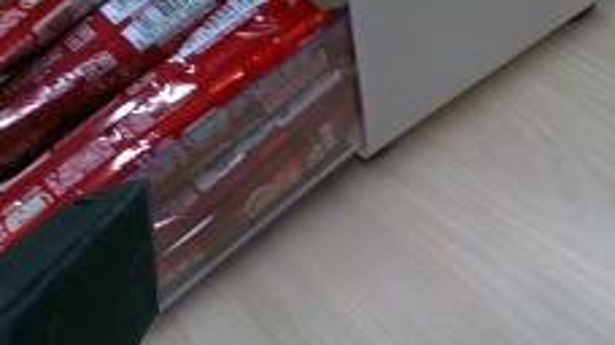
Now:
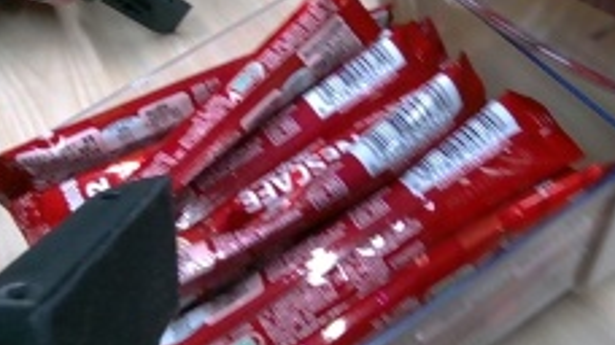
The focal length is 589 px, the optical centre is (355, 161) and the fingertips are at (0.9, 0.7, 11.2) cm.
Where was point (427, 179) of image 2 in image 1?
[188, 48]
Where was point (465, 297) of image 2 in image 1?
[229, 143]
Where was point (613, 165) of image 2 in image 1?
[333, 11]
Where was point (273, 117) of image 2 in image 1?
[72, 28]
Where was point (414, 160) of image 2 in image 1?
[181, 37]
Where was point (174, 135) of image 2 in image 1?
out of view
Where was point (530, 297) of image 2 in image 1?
[314, 158]
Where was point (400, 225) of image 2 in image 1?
[167, 87]
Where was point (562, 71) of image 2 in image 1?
out of view
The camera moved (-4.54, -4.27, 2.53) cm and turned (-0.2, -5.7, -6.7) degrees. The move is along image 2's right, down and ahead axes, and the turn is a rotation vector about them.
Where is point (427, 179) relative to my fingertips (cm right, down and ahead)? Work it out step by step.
In image 1: (188, 48)
Lens distortion: small
Corrected for the turn = (188, 48) rotated by (0.2, 5.7, 6.7) degrees = (264, 33)
Shift in x = 264 - 427 = -163 px
Pixels from centre = 264 - 355 = -91 px
Depth = (focal length * move right - pixels from centre * move ahead) / shift = (589 * (-4.54) - (-91) * 2.53) / (-163) = (-2674.06 - (-230.23)) / (-163) = -2443.83 / (-163) = 15.0 cm
Right of the camera = (x - centre x) * depth / focal length = (427 - 355) * 15.0 / 589 = 1.8 cm
Down from the camera = (y - centre y) * depth / focal length = (179 - 161) * 15.0 / 589 = 0.5 cm
From the fingertips = (right, down, depth) - fingertips = (1.8, 0.5, 15.0) - (0.9, 0.7, 11.2) = (0.9, -0.2, 3.8) cm
Between the fingers? no
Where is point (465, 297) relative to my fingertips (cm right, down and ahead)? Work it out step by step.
In image 1: (229, 143)
Lens distortion: small
Corrected for the turn = (229, 143) rotated by (0.2, 5.7, 6.7) degrees = (292, 130)
Shift in x = 292 - 465 = -173 px
Pixels from centre = 292 - 355 = -63 px
Depth = (focal length * move right - pixels from centre * move ahead) / shift = (589 * (-4.54) - (-63) * 2.53) / (-173) = (-2674.06 - (-159.39)) / (-173) = -2514.67 / (-173) = 14.5 cm
Right of the camera = (x - centre x) * depth / focal length = (465 - 355) * 14.5 / 589 = 2.7 cm
Down from the camera = (y - centre y) * depth / focal length = (297 - 161) * 14.5 / 589 = 3.3 cm
From the fingertips = (right, down, depth) - fingertips = (2.7, 3.3, 14.5) - (0.9, 0.7, 11.2) = (1.8, 2.6, 3.3) cm
Between the fingers? no
